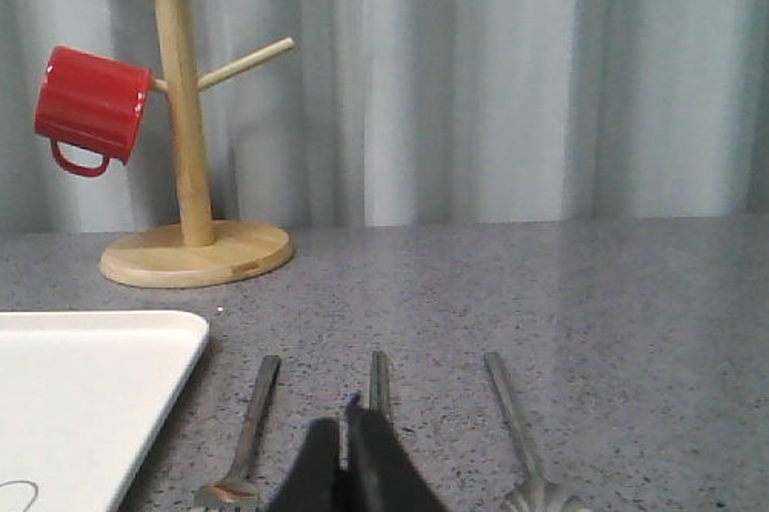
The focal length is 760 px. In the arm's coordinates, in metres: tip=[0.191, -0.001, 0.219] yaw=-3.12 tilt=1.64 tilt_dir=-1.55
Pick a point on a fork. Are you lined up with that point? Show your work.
Fork: pixel (236, 483)
Spot straight below the gripper: below the image
Gap right in the image ≈ -0.047 m
Gap up in the image ≈ 0.145 m
Image right, in the arm's axes = (cos(yaw), sin(yaw)) = (cos(-3.12), sin(-3.12)) = (-1.000, -0.022)
Image up, in the arm's axes = (-sin(yaw), cos(yaw)) = (0.022, -1.000)
Move = gap right * image right + gap up * image up = -0.047 * (-1.000, -0.022) + 0.145 * (0.022, -1.000) = (0.050, -0.144) m
Goal = tip + move = (0.191, -0.001) + (0.050, -0.144) = (0.241, -0.145) m
Distance to move = sqrt(0.050^2 + (-0.144)^2) = 0.152 m
Lined up (within 0.02 m)? 0.152 >= 0.02, so no
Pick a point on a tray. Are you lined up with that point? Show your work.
Tray: pixel (3, 405)
Spot straight below the gripper: below the image
Gap right in the image ≈ -0.176 m
Gap up in the image ≈ 0.241 m
Image right, in the arm's axes = (cos(yaw), sin(yaw)) = (cos(-3.12), sin(-3.12)) = (-1.000, -0.022)
Image up, in the arm's axes = (-sin(yaw), cos(yaw)) = (0.022, -1.000)
Move = gap right * image right + gap up * image up = -0.176 * (-1.000, -0.022) + 0.241 * (0.022, -1.000) = (0.181, -0.237) m
Goal = tip + move = (0.191, -0.001) + (0.181, -0.237) = (0.372, -0.238) m
Distance to move = sqrt(0.181^2 + (-0.237)^2) = 0.298 m
Lined up (within 0.02 m)? 0.298 >= 0.02, so no
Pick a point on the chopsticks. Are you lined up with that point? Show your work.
Chopsticks: pixel (379, 375)
Spot straight below the gripper: below the image
Gap right in the image ≈ 0.012 m
Gap up in the image ≈ 0.260 m
Image right, in the arm's axes = (cos(yaw), sin(yaw)) = (cos(-3.12), sin(-3.12)) = (-1.000, -0.022)
Image up, in the arm's axes = (-sin(yaw), cos(yaw)) = (0.022, -1.000)
Move = gap right * image right + gap up * image up = 0.012 * (-1.000, -0.022) + 0.260 * (0.022, -1.000) = (-0.006, -0.260) m
Goal = tip + move = (0.191, -0.001) + (-0.006, -0.260) = (0.185, -0.261) m
Distance to move = sqrt((-0.006)^2 + (-0.260)^2) = 0.260 m
Lined up (within 0.02 m)? 0.260 >= 0.02, so no
